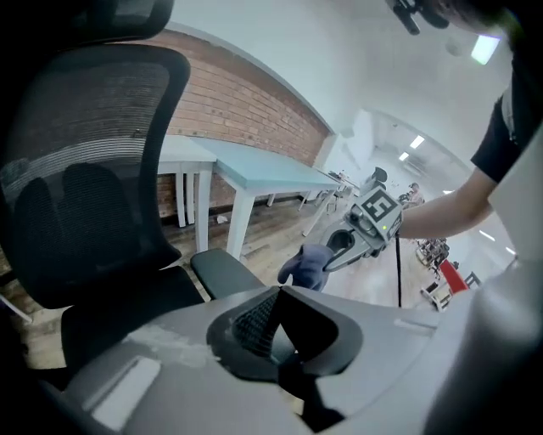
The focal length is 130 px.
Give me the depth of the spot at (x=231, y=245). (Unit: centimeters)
56.5 centimeters
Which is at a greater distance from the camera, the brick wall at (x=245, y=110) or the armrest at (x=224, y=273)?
the brick wall
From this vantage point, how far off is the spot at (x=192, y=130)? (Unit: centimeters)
67.9 centimeters
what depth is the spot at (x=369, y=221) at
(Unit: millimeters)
211 millimeters
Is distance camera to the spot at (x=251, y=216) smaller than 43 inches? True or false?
false
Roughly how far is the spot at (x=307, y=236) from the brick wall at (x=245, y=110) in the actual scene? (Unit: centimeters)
150.3 centimeters
